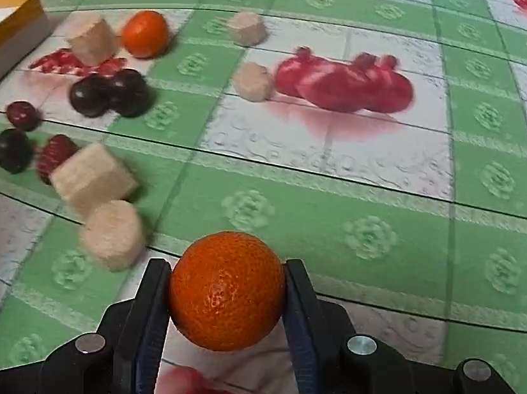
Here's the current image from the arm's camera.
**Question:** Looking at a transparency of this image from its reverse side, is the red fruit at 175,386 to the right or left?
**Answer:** Right

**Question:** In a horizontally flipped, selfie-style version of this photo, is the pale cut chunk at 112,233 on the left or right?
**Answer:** Right

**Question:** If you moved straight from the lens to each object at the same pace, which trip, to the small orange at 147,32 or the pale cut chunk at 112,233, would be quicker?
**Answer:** The pale cut chunk

